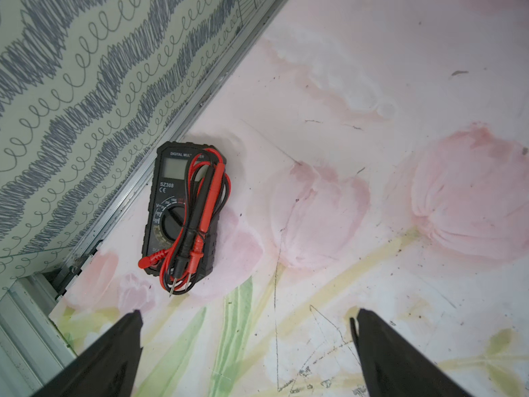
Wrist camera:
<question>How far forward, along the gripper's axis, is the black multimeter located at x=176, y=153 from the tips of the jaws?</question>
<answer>0.146 m forward.</answer>
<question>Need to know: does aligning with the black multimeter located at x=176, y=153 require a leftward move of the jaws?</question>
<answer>yes</answer>
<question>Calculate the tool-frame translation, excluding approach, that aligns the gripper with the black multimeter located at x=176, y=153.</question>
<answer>0.069 m left, 0.025 m up.</answer>
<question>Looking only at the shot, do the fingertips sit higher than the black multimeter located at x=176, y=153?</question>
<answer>No.</answer>
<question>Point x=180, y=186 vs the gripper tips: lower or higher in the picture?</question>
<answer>Higher.</answer>
